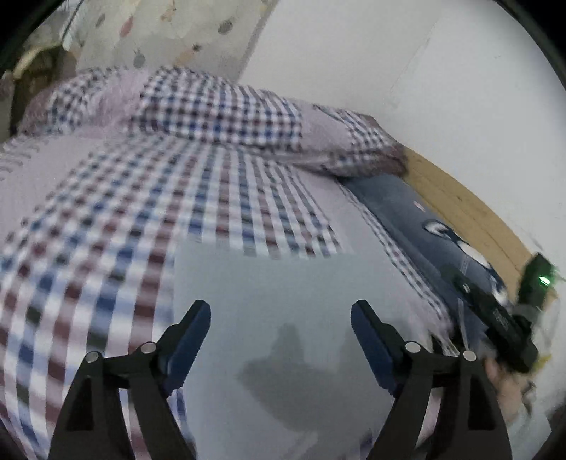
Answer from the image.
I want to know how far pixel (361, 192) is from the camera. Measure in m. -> 0.986 m
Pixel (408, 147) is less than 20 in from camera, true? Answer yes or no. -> No
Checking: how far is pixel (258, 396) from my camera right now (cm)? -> 18.2 cm
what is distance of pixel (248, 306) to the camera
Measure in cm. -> 27.0 cm
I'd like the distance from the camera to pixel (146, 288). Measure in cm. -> 22.8 cm
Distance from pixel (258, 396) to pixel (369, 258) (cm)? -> 47.6 cm
